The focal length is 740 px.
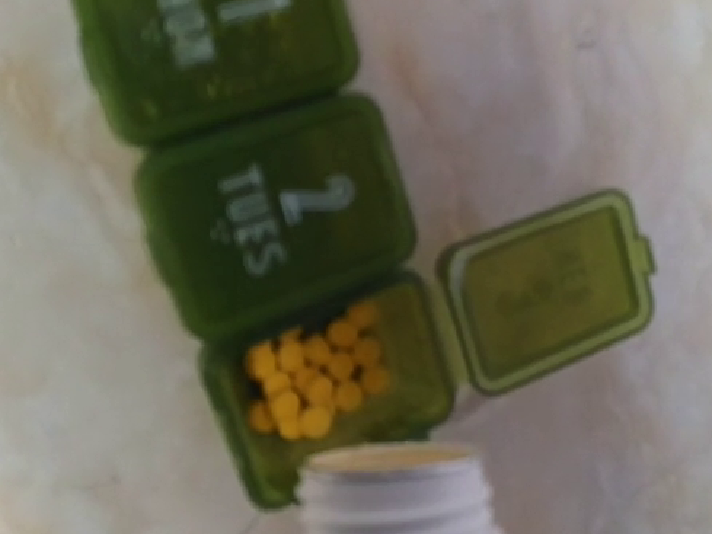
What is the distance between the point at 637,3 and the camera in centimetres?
16.8

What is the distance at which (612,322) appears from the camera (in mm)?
137

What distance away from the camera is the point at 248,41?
10.6 centimetres

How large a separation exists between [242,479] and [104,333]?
1.35 inches

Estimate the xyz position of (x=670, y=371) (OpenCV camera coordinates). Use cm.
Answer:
(7.9, 2.7, 17.7)

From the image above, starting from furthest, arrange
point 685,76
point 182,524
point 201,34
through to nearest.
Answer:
point 685,76
point 182,524
point 201,34

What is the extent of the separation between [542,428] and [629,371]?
2.8cm

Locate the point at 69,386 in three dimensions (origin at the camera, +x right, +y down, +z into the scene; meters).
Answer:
(-0.049, 0.020, 0.121)

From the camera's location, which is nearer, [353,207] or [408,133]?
[353,207]

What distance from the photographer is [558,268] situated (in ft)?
0.431

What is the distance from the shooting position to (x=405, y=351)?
5.22 inches

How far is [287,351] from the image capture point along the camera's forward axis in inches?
5.14

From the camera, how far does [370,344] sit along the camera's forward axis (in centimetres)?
13.7

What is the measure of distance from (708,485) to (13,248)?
0.177 metres

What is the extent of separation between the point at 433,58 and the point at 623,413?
0.095 m

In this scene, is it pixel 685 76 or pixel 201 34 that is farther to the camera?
pixel 685 76

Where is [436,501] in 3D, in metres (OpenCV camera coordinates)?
(0.009, 0.026, 0.080)

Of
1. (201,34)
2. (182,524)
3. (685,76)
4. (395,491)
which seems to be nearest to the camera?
(395,491)

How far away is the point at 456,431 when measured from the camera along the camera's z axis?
0.498 ft

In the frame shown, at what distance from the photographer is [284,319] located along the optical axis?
0.111m

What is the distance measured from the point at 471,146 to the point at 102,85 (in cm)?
7.8

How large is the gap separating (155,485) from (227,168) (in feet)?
0.197

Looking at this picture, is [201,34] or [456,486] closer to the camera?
[456,486]
